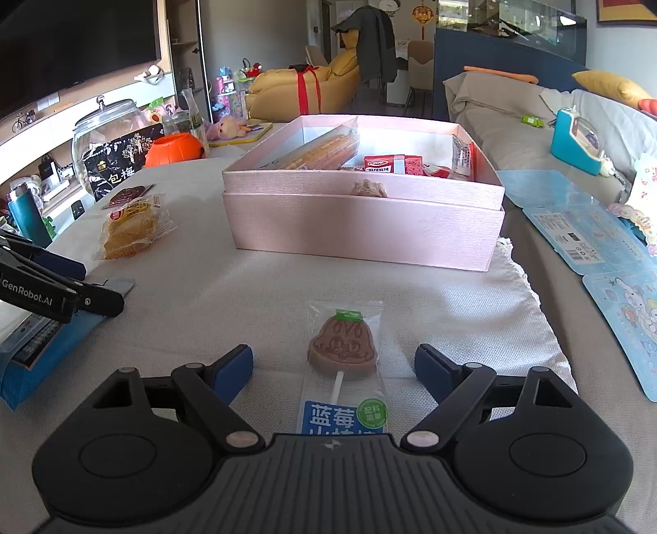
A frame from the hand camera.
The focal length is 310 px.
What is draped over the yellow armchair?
A dark jacket
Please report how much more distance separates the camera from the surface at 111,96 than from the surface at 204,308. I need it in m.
1.185 metres
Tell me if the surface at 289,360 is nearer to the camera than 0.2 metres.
Yes
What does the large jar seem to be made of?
Clear glass
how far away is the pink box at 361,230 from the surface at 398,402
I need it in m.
0.114 metres
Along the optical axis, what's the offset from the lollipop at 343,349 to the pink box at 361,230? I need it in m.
0.051 metres
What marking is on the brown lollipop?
A simple animal-like face
